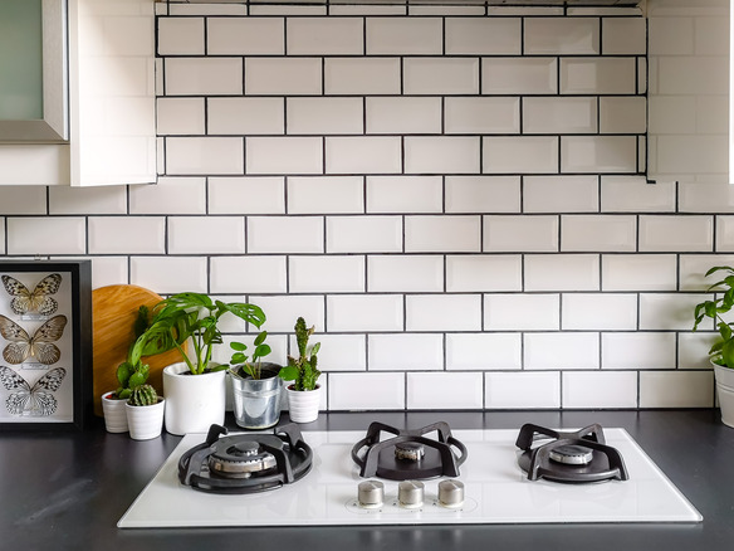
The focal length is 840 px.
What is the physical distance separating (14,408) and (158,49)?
810mm

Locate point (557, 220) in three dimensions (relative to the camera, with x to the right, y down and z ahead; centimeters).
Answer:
(41, -12, 182)

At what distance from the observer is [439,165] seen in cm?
182

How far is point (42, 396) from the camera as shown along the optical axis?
179cm

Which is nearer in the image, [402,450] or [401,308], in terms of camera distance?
[402,450]

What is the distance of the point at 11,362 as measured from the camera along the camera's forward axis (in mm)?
1787

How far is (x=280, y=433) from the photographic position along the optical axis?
1.60 metres

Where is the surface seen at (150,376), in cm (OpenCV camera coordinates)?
(-46, 22, 182)

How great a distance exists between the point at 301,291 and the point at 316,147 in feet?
1.02

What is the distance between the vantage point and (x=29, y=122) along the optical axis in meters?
1.40

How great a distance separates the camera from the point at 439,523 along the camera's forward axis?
1.24m

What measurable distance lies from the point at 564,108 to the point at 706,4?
403 mm

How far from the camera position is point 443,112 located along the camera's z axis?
181 cm

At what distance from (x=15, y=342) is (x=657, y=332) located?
4.50 ft

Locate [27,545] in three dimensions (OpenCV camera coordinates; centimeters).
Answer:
(-47, 38, 120)

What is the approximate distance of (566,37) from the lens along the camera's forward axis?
1.80m

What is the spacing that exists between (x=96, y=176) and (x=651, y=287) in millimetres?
1160

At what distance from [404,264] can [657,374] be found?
24.1 inches

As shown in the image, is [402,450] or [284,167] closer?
[402,450]

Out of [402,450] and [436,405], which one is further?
[436,405]

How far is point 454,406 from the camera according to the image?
1.85m
